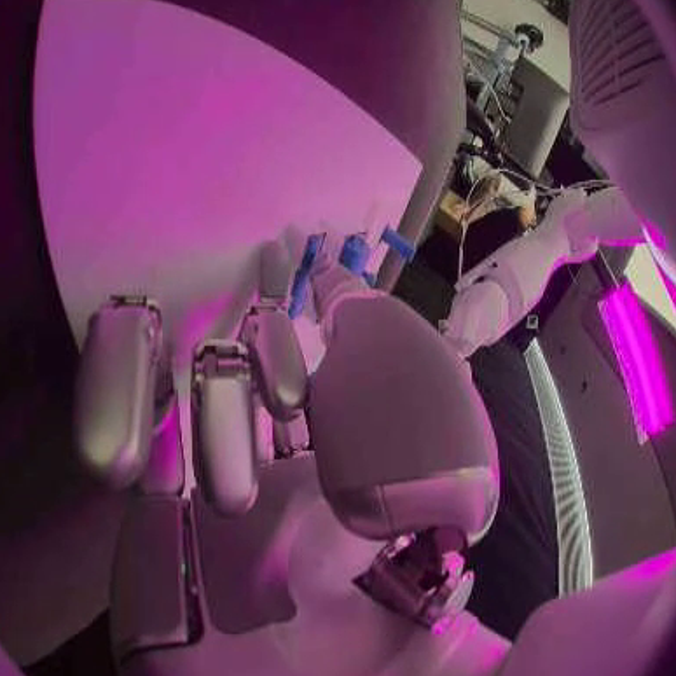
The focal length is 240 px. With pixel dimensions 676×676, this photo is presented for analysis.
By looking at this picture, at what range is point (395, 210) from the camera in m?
0.282

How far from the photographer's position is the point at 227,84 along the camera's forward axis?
0.174 ft

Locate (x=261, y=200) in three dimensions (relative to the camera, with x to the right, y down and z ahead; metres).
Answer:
(-0.035, -0.051, 0.096)

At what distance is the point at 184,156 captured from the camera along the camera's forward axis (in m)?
0.056

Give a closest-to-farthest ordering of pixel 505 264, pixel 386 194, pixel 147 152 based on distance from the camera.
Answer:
pixel 147 152 < pixel 386 194 < pixel 505 264

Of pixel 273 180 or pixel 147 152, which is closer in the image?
pixel 147 152

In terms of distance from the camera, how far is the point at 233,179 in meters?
0.077

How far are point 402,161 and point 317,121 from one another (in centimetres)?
16.5

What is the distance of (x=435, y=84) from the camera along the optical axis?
196mm

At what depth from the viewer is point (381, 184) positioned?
0.204 m

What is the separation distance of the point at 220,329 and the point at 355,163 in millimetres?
126

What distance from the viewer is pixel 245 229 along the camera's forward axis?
98 mm

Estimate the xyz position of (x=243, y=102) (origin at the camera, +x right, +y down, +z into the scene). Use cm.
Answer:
(-3.2, -6.7, 6.2)

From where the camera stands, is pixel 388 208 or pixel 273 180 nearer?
pixel 273 180

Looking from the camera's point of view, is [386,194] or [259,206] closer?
[259,206]

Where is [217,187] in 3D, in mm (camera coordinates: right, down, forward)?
(-45, -46, 73)

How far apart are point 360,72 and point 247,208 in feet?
0.309

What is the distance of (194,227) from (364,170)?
0.447ft

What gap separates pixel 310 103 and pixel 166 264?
0.281 ft

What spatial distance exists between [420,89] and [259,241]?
20.6 cm

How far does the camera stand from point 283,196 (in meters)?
0.108

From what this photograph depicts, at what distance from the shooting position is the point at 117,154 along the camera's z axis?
0.122ft

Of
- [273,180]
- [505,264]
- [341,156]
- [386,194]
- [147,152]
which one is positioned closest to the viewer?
[147,152]
